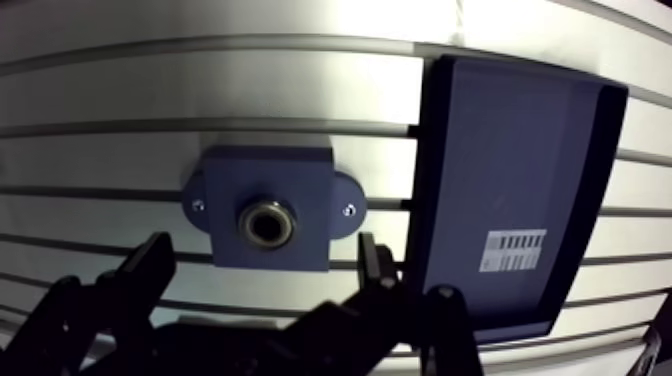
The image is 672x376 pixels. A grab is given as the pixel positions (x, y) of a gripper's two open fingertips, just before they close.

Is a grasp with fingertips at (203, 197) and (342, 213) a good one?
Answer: Yes

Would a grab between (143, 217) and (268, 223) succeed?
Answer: No

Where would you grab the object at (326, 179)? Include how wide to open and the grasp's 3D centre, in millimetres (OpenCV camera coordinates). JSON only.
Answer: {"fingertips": [[203, 202], [343, 207]], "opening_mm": 90, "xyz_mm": [-38, 4, 238]}

